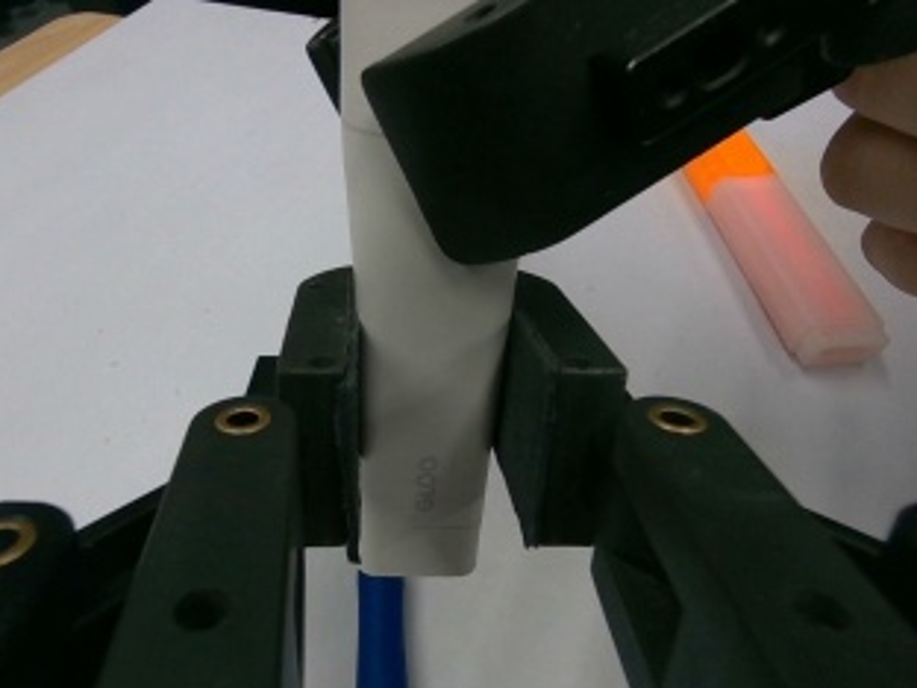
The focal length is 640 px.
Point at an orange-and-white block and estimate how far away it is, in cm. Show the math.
Location: (783, 251)
Endpoints: (748, 282), (819, 235)
Span in pixels = √((819 − 748)² + (282 − 235)²) = 85 px
True span ≈ 2.7 cm
Depth = focal length × true span ÷ span in pixels = 640 × 2.7 ÷ 85 = 20.3 cm
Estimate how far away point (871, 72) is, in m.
0.102
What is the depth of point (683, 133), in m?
0.066
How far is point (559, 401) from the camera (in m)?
0.078
